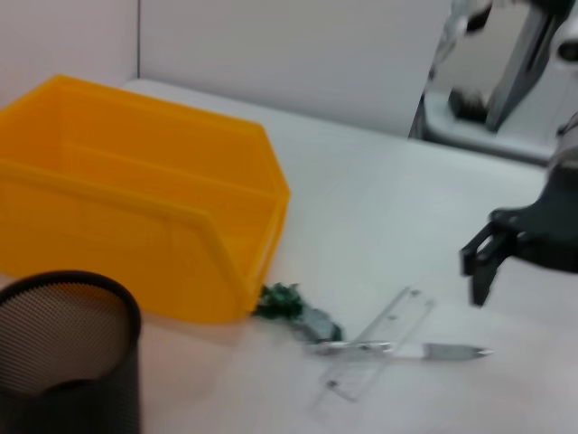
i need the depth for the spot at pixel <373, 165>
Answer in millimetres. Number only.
671
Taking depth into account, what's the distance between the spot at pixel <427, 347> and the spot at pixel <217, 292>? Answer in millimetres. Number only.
172
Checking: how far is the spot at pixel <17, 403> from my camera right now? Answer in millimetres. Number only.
253
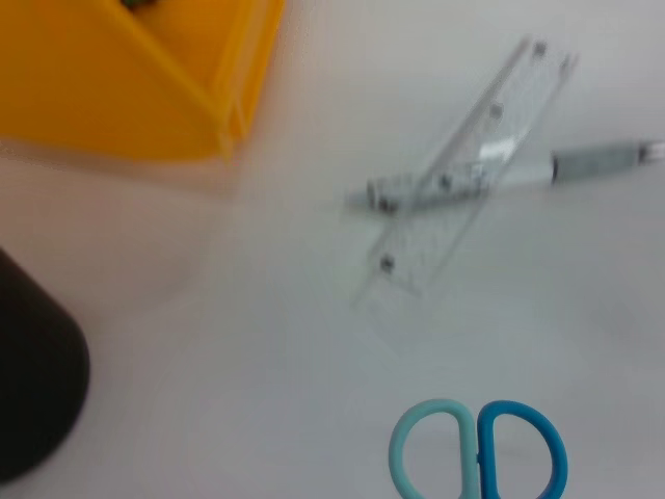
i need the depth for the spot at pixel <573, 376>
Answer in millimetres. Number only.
256
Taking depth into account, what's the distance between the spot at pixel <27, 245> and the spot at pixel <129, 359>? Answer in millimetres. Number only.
73
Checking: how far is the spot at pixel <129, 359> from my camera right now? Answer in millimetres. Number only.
262
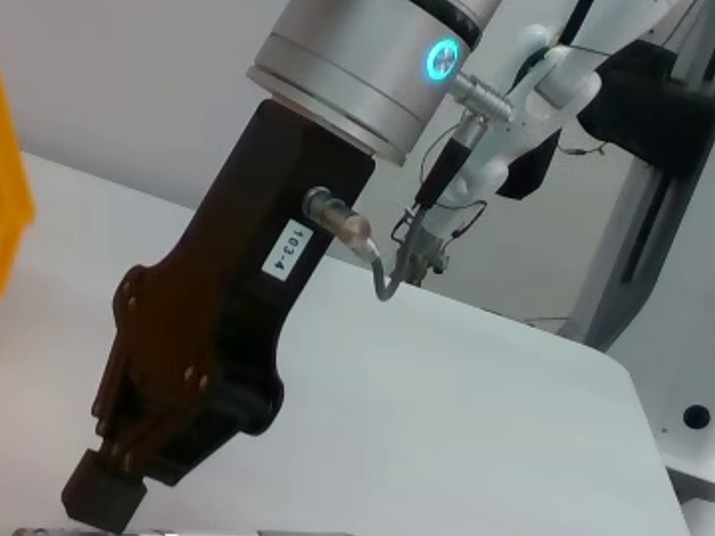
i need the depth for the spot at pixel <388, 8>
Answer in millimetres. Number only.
340
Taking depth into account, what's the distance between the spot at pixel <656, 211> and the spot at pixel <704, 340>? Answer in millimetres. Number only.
223
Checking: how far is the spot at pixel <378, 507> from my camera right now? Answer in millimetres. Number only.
491
